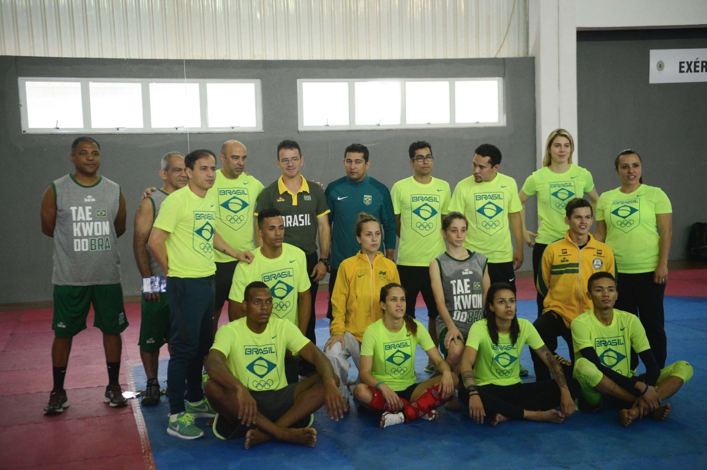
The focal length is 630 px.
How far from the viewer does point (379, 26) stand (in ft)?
34.8

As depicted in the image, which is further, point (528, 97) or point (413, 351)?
point (528, 97)

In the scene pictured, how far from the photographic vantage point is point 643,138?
450 inches

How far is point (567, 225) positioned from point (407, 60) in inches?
231

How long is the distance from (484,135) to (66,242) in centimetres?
770

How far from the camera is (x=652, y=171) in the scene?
11562 millimetres

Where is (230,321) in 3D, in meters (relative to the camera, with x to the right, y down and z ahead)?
(-0.91, 0.64, 4.67)

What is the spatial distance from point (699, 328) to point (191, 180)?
18.5ft

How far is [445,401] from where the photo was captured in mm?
4410

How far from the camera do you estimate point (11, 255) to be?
9508 mm

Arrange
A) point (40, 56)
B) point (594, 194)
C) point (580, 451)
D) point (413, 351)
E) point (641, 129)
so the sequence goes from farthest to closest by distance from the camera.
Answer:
point (641, 129), point (40, 56), point (594, 194), point (413, 351), point (580, 451)

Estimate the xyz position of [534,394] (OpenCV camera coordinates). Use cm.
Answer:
(125, 111, 440)

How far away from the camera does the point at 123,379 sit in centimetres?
562

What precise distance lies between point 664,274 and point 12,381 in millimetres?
5573

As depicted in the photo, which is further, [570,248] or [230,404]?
[570,248]

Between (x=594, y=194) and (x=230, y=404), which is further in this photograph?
(x=594, y=194)

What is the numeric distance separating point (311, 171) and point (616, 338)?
21.8ft

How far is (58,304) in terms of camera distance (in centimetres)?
469

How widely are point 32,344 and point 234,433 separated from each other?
13.5 ft

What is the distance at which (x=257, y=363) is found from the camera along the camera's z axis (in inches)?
165

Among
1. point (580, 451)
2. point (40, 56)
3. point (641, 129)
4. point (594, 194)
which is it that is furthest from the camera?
point (641, 129)

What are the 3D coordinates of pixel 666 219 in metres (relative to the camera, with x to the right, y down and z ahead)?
(2.53, -0.13, 5.12)

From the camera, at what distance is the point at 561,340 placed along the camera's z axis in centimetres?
660
